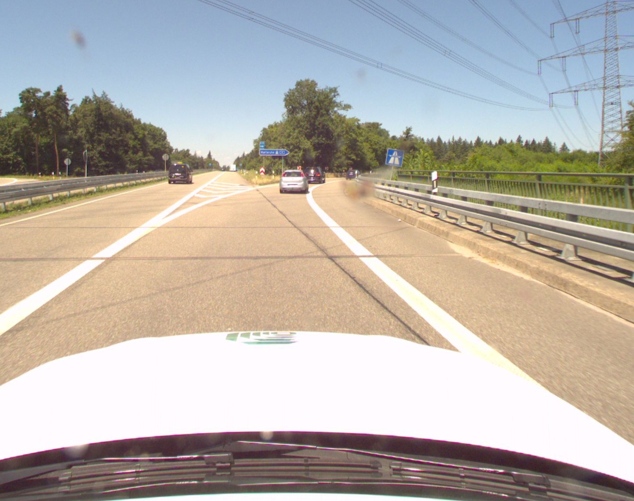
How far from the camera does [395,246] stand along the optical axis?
29.1 feet

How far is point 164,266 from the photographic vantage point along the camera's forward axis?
6704 mm

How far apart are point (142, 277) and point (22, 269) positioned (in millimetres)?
2118

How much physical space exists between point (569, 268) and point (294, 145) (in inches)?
2404

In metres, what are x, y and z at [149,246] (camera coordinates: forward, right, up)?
(8.27, -3.29, 0.06)

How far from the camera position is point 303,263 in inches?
280

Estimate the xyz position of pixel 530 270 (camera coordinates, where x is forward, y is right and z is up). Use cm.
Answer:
(678, 293, -21)

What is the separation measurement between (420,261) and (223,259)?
3235 millimetres

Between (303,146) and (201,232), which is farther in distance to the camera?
(303,146)

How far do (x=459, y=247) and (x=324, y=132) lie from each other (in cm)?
6495

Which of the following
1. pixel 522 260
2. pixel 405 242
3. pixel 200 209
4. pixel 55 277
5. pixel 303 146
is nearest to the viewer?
pixel 55 277

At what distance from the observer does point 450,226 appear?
412 inches

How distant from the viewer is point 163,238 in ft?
30.3

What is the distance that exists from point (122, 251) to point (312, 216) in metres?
7.11

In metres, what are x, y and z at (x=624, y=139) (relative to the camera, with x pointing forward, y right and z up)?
(30.10, 19.34, 7.21)

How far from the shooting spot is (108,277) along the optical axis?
19.5 ft

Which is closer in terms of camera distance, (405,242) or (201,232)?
(405,242)

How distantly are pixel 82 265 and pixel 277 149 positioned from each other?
169 feet

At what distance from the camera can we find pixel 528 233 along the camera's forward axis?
8.32 meters

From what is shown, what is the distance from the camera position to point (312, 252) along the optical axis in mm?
8062

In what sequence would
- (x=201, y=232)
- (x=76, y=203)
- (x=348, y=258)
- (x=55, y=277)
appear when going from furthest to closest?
(x=76, y=203), (x=201, y=232), (x=348, y=258), (x=55, y=277)

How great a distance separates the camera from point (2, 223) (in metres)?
10.9

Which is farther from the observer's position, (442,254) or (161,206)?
(161,206)
